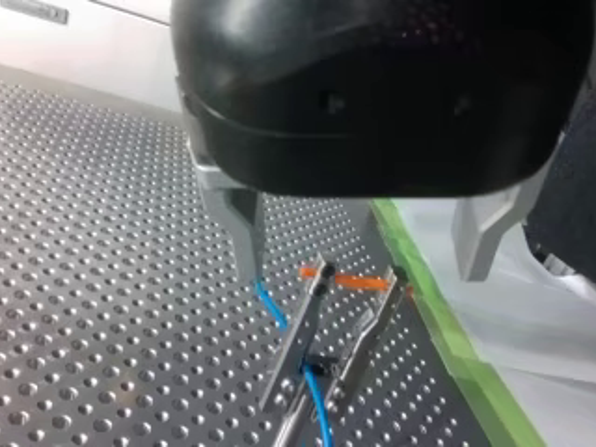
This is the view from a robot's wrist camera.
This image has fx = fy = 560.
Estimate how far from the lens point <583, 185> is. 80.8 centimeters.
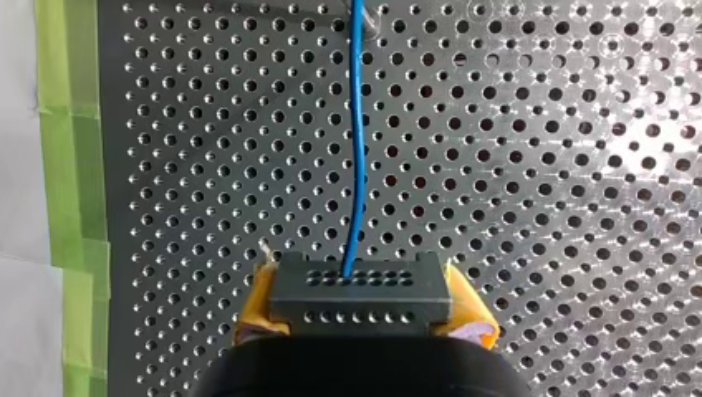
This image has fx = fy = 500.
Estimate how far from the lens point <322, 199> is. 35.0 centimeters.
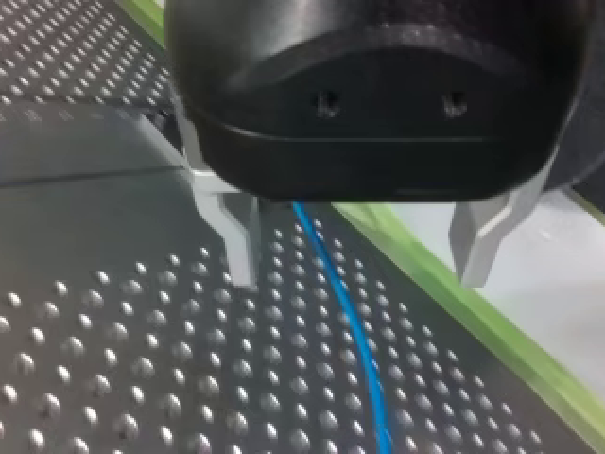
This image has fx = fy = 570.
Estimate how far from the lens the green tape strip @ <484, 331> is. 38.4 centimeters.
